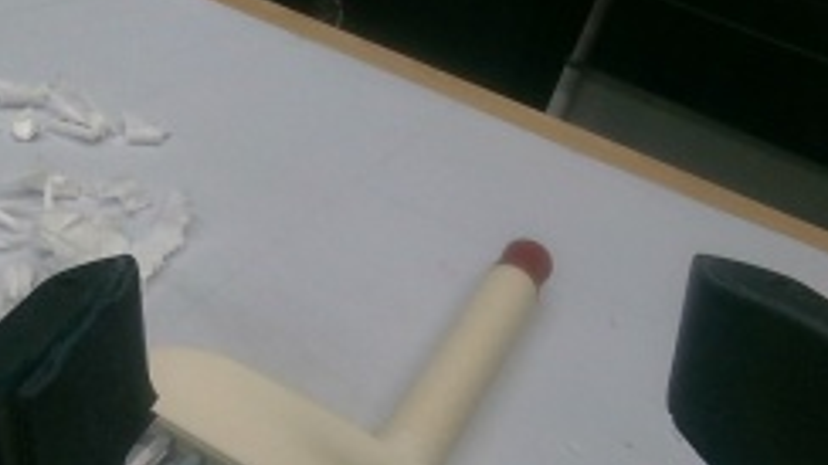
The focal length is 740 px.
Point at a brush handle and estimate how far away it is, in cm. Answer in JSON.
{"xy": [419, 432], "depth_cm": 23.5}
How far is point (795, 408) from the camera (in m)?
0.08
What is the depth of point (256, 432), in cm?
22.1
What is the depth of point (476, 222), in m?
0.36
